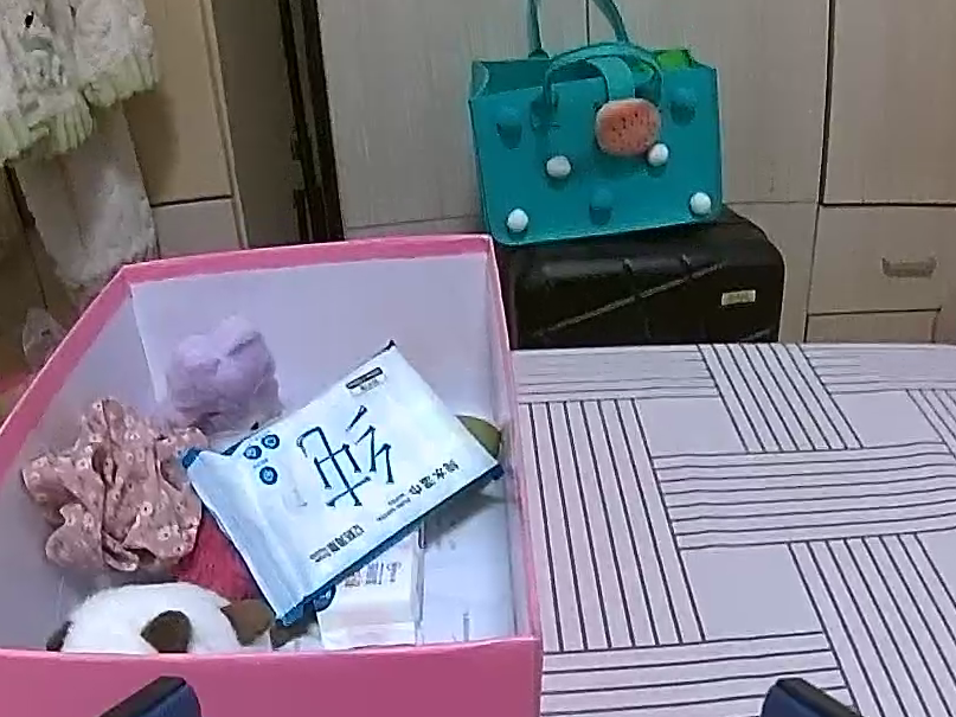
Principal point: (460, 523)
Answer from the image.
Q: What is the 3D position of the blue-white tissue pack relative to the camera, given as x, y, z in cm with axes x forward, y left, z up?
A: 36.8, 5.4, -0.4
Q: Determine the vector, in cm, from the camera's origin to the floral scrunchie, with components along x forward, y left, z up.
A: 33.4, 14.2, -0.1
